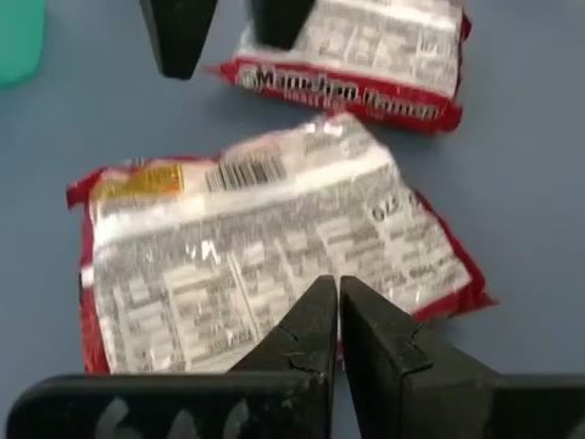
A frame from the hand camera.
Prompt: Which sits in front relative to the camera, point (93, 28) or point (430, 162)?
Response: Point (430, 162).

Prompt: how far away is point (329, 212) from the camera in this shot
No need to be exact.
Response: 143 mm.

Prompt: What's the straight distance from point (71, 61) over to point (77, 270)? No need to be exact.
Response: 160 mm.

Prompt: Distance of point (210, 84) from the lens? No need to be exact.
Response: 237 mm.

